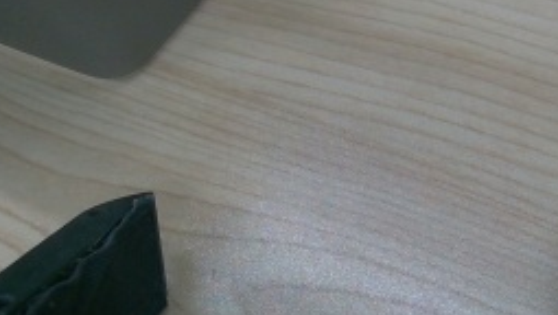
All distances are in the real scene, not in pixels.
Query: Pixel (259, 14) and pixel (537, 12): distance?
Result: 0.073 m
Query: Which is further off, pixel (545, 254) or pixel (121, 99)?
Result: pixel (121, 99)
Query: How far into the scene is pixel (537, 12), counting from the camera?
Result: 0.118 m
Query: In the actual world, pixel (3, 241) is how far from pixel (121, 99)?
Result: 0.039 m
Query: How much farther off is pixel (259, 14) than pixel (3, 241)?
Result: 0.025 m
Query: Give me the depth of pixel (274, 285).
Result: 0.092 m
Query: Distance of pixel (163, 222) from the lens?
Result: 0.102 m
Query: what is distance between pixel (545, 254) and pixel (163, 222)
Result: 0.078 m
